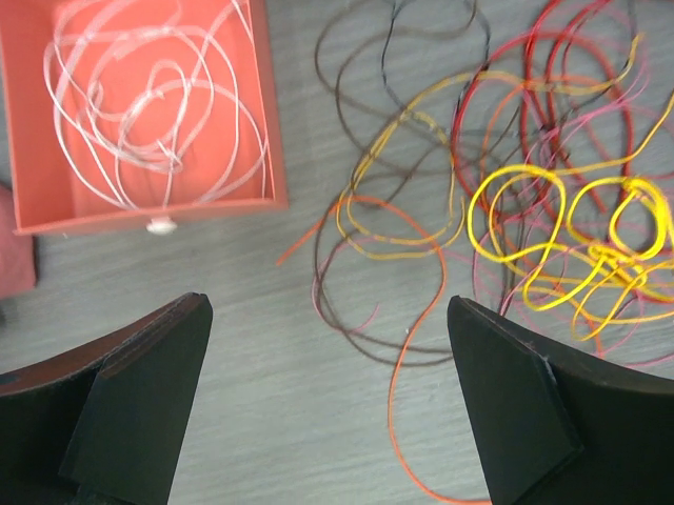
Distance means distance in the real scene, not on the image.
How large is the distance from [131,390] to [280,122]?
0.276 m

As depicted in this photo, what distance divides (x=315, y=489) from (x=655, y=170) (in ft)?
1.202

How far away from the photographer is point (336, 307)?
1.087ft

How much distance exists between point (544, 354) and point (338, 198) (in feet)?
0.829

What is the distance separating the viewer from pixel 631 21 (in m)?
0.311

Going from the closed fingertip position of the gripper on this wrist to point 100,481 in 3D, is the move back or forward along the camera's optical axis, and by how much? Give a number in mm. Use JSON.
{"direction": "back", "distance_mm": 70}

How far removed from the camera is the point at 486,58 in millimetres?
317

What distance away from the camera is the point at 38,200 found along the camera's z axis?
0.301 m

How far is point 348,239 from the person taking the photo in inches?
12.96

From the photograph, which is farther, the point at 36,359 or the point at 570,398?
the point at 36,359

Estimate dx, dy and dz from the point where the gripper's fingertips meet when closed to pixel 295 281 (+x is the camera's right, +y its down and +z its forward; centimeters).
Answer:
(-3.1, 0.3, 18.4)

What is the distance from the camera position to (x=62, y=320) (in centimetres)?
34.8

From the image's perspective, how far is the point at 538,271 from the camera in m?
0.318

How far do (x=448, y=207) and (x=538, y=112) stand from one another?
0.100 m

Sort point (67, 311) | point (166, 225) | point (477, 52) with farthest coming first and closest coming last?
point (67, 311), point (477, 52), point (166, 225)

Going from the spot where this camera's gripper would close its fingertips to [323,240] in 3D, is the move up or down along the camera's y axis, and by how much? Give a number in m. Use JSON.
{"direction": "up", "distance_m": 0.030}

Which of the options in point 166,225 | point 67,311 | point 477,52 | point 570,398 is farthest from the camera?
point 67,311

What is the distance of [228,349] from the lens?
338 mm

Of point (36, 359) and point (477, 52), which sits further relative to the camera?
point (36, 359)

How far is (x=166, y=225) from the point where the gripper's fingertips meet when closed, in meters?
0.196

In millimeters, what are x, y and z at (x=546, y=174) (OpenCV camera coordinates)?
(153, -59, 301)

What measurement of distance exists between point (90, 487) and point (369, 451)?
28.9 centimetres

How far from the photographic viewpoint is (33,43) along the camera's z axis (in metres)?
0.312

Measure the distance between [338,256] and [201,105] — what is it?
164mm

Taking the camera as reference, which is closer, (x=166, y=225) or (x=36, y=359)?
(x=166, y=225)

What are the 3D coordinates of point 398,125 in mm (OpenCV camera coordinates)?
(47, -101, 324)

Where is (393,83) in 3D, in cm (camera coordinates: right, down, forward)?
(4.3, -13.5, 32.4)
